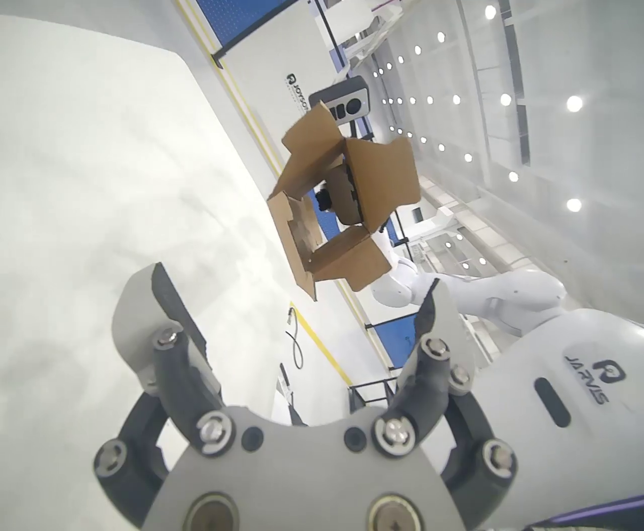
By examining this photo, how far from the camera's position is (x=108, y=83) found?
30.0 cm

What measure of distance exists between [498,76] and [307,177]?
5.61m

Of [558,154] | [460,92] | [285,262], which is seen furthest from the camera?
[460,92]

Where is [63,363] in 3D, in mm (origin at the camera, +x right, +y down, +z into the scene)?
(-189, 72, 172)

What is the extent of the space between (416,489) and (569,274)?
223.35 inches

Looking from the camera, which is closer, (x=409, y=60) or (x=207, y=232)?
(x=207, y=232)

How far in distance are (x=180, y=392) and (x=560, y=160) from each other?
531.9 cm

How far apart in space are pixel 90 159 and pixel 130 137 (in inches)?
3.33

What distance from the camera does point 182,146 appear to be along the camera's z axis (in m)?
0.41

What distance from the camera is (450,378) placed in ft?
0.24

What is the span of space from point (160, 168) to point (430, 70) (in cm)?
653.9

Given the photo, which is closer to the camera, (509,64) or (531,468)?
(531,468)

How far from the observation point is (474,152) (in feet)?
15.84

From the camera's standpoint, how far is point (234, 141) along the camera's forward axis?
214.2cm

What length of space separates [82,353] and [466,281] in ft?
2.11

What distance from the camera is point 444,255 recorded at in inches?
227.07

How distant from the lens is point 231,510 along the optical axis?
0.148 feet

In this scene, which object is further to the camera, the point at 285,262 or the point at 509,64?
the point at 509,64

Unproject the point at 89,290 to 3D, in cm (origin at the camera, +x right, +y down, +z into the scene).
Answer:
(-19.8, 1.8, 20.9)

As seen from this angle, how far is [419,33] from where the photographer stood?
4.46 metres

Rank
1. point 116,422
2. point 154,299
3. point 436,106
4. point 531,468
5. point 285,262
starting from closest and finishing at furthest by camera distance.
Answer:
point 154,299 → point 116,422 → point 531,468 → point 285,262 → point 436,106

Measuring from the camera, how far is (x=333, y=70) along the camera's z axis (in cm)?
233.6

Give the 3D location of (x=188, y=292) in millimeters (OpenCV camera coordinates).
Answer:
(-160, 31, 321)
